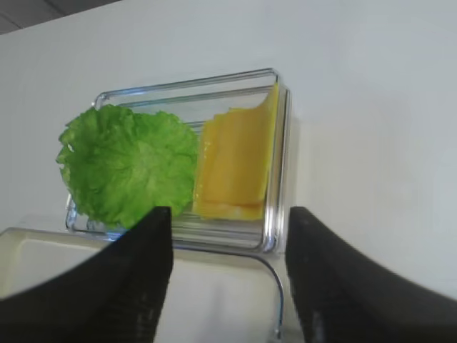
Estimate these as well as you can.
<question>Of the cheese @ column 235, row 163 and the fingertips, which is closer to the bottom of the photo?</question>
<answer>The fingertips</answer>
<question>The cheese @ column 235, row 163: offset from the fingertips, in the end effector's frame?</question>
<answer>Right 6 mm / down 40 mm / forward 160 mm</answer>
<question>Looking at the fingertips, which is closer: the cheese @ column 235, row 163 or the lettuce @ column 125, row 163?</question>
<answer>The cheese</answer>
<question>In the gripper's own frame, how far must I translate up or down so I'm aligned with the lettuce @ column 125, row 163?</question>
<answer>Down 61 mm</answer>
